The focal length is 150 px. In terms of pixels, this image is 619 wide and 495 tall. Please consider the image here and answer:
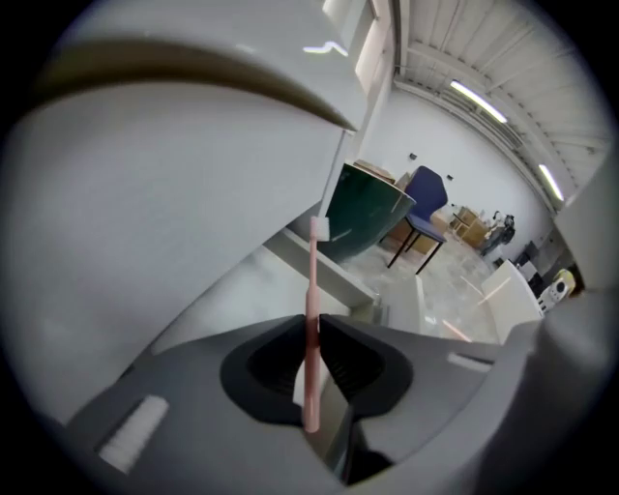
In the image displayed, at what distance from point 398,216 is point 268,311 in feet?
1.627

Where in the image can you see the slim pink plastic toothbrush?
(311,291)

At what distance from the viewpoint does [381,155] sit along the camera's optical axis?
3.224m

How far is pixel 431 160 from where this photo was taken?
2754 millimetres

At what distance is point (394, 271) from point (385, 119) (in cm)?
381.4

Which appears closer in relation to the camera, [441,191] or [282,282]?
[282,282]

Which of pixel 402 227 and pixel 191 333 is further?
pixel 402 227

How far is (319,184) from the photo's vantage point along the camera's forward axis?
15.0cm

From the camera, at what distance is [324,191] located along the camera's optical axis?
17.2 cm

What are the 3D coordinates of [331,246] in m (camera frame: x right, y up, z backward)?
(0.083, -0.001, -0.624)

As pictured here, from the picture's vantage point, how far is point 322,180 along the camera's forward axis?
5.96 inches

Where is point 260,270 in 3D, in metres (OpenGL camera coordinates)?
(-0.081, -0.039, -0.222)

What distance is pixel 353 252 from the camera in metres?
0.664

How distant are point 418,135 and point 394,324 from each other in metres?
4.471

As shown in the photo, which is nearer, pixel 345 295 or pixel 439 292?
pixel 345 295

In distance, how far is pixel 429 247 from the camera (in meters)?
1.447

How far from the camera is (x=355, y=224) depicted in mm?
479

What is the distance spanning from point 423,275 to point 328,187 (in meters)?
1.549
